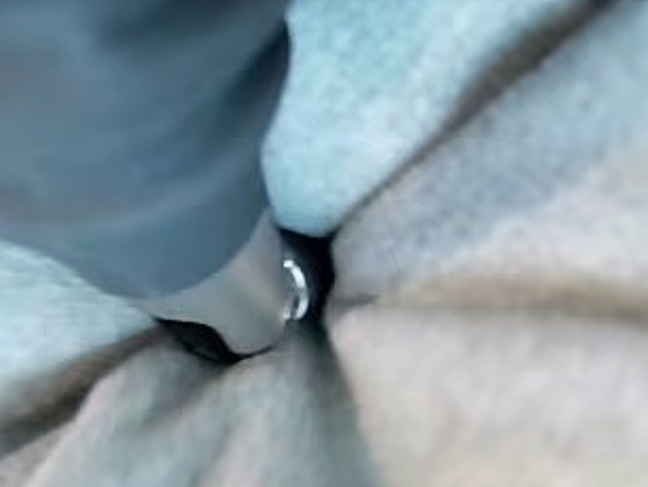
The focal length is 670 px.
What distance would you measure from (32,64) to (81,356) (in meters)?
0.046

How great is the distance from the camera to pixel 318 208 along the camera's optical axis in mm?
84

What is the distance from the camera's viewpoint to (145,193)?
0.066m

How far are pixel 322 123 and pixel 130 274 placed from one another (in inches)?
1.06

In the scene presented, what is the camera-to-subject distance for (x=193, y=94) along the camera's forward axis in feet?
0.203

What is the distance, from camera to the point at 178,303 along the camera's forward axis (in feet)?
0.251

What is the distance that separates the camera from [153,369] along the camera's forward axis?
3.39 inches

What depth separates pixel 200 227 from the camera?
69mm

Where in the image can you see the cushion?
(594, 433)

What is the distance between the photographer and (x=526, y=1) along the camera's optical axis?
75 mm

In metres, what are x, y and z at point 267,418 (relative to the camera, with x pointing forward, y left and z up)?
(0.080, 0.007, -0.022)

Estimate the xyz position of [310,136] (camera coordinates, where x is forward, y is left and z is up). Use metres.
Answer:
(0.076, 0.002, 0.012)

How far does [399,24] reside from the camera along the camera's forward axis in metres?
0.072

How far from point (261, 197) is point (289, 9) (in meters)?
0.019
